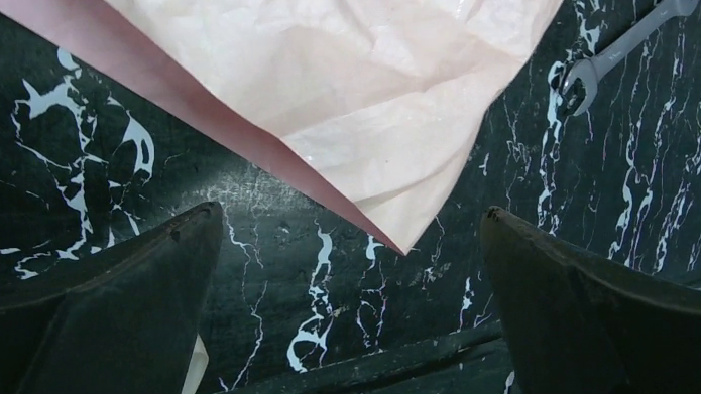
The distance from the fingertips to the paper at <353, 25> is 90 mm.
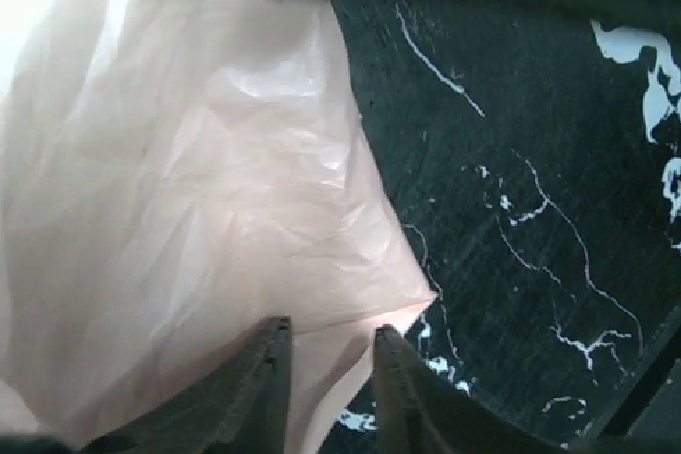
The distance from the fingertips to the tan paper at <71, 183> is 68 mm.
